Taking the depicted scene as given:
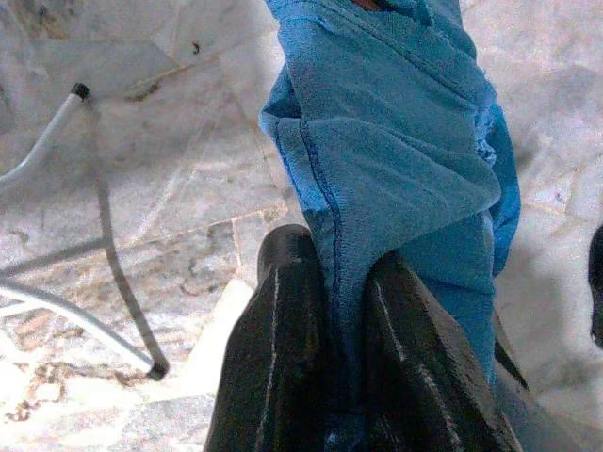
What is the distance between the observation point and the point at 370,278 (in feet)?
0.223

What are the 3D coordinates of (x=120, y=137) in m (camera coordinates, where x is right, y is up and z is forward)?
(-0.377, 0.184, 0.776)

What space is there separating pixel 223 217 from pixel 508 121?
53.7 cm

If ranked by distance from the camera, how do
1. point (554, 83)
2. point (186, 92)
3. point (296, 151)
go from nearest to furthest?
point (296, 151)
point (554, 83)
point (186, 92)

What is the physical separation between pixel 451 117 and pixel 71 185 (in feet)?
2.792

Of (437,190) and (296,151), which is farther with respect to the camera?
(437,190)

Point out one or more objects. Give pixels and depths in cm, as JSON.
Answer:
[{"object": "blue garment", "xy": [396, 159], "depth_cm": 9.9}]

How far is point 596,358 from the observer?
625 mm

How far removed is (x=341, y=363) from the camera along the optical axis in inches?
2.69

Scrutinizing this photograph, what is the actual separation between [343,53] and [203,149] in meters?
0.667

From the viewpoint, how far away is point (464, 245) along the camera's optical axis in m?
0.116

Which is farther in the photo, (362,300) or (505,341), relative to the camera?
(505,341)

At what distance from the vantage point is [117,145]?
77.7 cm

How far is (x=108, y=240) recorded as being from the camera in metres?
0.780

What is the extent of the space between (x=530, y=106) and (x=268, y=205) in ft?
1.593

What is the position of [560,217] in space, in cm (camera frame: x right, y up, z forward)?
(43.2, 1.5, 62.5)

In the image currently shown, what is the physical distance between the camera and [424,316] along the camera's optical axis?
6.1cm

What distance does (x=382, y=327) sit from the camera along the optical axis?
6.1 centimetres
